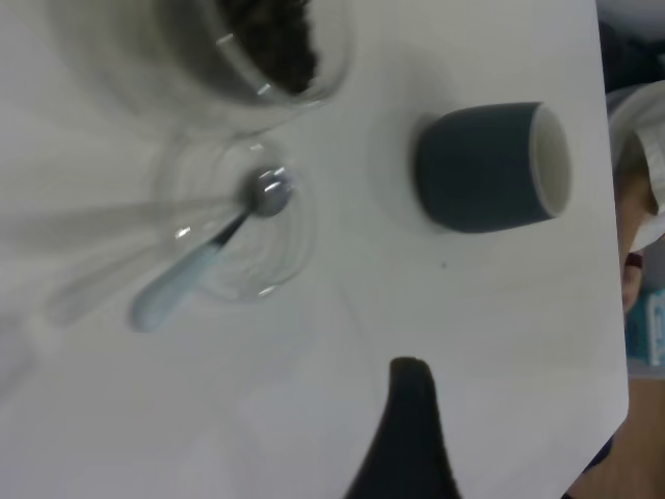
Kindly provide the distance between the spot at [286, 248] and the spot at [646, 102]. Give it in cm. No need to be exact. 99 centimetres
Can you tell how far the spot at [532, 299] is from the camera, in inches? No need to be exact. About 25 inches from the camera.
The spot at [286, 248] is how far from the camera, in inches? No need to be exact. Roughly 14 inches from the viewpoint.
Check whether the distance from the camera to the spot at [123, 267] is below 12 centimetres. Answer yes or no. No
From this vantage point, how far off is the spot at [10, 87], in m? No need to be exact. About 0.24 metres from the camera.
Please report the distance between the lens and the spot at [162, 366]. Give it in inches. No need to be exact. It's about 11 inches away.
